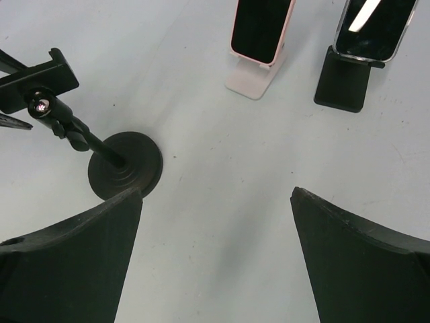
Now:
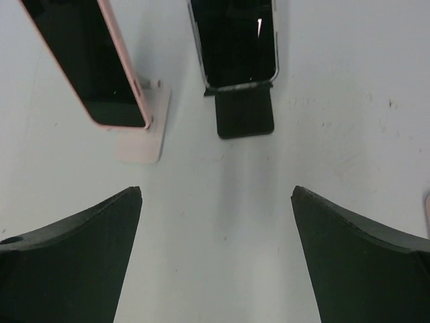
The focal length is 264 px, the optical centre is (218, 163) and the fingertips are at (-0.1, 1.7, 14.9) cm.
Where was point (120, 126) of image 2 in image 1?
[249, 56]
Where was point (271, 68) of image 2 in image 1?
[390, 52]
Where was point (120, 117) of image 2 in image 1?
[252, 49]
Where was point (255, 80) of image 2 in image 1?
[372, 57]
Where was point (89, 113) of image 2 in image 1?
[232, 35]
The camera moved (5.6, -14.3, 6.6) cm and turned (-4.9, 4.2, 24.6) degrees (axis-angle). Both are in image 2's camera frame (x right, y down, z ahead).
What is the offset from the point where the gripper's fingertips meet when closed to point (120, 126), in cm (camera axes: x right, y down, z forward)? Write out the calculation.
Match in image 1: (249, 56)
Lens distortion: small
With the camera's turn undone = (249, 56) rotated by (4.9, -4.2, -24.6) degrees = (177, 30)
Parallax in y = 30 - 126 = -96 px
Pixels from centre = 30 - 163 = -133 px
Depth = (focal length * move down - pixels from centre * move ahead) / parallax = (264 * (-14.3) - (-133) * 6.6) / (-96) = (-3775.2 - (-877.8)) / (-96) = -2897.4 / (-96) = 30.2 cm
Right of the camera = (x - centre x) * depth / focal length = (120 - 218) * 30.2 / 264 = -11.2 cm
Down from the camera = (y - centre y) * depth / focal length = (126 - 163) * 30.2 / 264 = -4.2 cm
Offset = (right, down, depth) - fingertips = (-11.2, -4.2, 30.2) - (-0.1, 1.7, 14.9) = (-11.1, -5.9, 15.3) cm
Between the fingers? no
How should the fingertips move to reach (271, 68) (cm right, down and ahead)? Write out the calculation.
Match in image 1: (390, 52)
Lens distortion: small
With the camera's turn undone = (390, 52) rotated by (4.9, -4.2, -24.6) degrees = (306, -30)
Parallax in y = -30 - 68 = -98 px
Pixels from centre = -30 - 163 = -193 px
Depth = (focal length * move down - pixels from centre * move ahead) / parallax = (264 * (-14.3) - (-193) * 6.6) / (-98) = (-3775.2 - (-1273.8)) / (-98) = -2501.4 / (-98) = 25.5 cm
Right of the camera = (x - centre x) * depth / focal length = (271 - 218) * 25.5 / 264 = 5.1 cm
Down from the camera = (y - centre y) * depth / focal length = (68 - 163) * 25.5 / 264 = -9.2 cm
Offset = (right, down, depth) - fingertips = (5.1, -9.2, 25.5) - (-0.1, 1.7, 14.9) = (5.2, -10.9, 10.6) cm
Between the fingers? no
